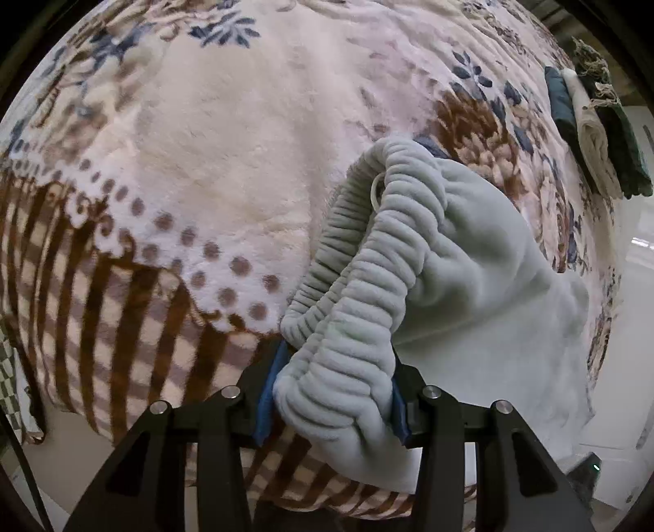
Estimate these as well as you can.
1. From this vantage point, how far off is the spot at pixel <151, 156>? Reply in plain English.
Measured from the camera, the spot at pixel <151, 156> is 11.6 centimetres away.
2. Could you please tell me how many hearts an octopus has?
An octopus has three hearts.
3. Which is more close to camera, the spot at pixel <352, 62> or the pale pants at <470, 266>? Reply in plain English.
Checking the spot at pixel <352, 62> against the pale pants at <470, 266>, the one with less depth is the pale pants at <470, 266>.
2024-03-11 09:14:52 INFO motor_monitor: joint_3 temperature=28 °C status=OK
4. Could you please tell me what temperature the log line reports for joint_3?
28 °C
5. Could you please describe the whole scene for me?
A black two-fingered gripper with blue pads is at a pale grey-green garment with a gathered elastic waistband. The garment lies on a soft blanket patterned with flowers, dots and brown checks. A few rolled or folded fabrics in blue, cream and dark green sit near the top right.
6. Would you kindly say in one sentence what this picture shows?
A robotic gripper is positioned at the elastic waistband of a pale garment lying on a floral and checked blanket.
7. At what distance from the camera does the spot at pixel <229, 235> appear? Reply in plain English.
Relative to the camera, the spot at pixel <229, 235> sits at a depth of 13.9 centimetres.
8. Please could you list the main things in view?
Gripper, pale garment, patterned blanket, folded fabrics
